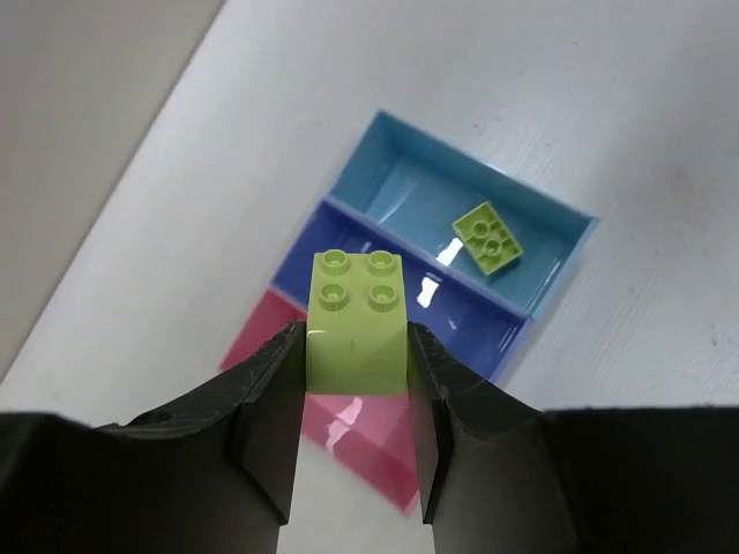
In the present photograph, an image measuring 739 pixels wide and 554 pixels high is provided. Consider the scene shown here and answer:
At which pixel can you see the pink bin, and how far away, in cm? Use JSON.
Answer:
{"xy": [348, 433], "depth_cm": 35.3}

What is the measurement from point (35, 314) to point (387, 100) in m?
0.412

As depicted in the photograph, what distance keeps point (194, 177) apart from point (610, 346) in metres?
0.390

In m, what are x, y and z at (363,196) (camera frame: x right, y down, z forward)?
(-0.008, -0.071, 0.373)

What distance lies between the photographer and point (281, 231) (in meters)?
0.404

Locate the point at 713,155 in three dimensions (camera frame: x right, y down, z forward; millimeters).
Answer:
(250, -94, 328)

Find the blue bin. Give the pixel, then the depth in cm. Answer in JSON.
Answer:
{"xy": [485, 329], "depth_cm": 35.0}

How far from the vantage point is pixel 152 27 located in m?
0.410

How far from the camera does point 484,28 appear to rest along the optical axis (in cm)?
38.0

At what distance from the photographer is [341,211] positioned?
316mm

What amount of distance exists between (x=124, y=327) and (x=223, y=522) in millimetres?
423

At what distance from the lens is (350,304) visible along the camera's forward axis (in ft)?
0.479

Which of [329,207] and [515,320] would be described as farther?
[329,207]

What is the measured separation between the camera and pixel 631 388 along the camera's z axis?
0.325 metres

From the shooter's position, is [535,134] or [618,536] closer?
[618,536]

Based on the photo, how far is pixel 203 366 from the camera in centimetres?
40.8

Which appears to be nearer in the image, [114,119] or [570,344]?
[570,344]

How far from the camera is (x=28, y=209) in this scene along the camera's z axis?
40.0 cm

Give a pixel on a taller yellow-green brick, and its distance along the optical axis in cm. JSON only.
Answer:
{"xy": [356, 317], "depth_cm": 14.2}

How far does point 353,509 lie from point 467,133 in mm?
321
